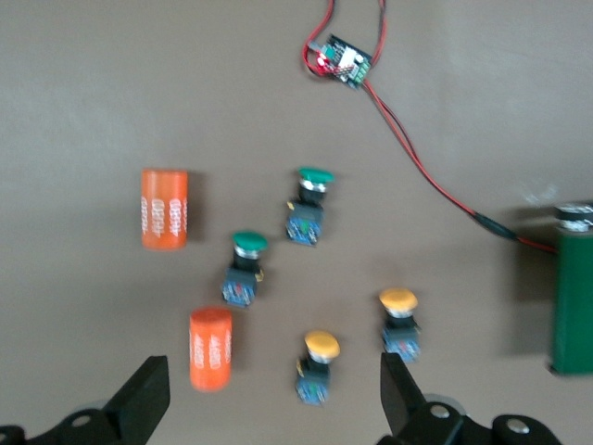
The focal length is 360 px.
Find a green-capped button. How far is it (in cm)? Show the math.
Location: (250, 241)
Edge pixels: (233, 241), (267, 241)
Apparent size = 267 - 233 = 34 px
Physical size: about 3.6 cm
Distance = focal length * physical size / apparent size = 360 * 3.6 / 34 = 38.1 cm
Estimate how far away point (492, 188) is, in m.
0.396
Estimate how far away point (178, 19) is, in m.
0.357
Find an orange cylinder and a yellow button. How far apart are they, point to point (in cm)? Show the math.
Orange cylinder: pixel (163, 201), depth: about 36.0 cm
Yellow button: pixel (396, 298), depth: about 40.1 cm
Gap in the image plane: about 26.7 cm
Depth gap = 40.1 - 36.0 = 4.1 cm
Distance = sqrt(gap in the image plane^2 + depth gap^2) = sqrt(26.7^2 + 4.1^2) = 27.0 cm
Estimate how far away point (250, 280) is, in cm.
39.1
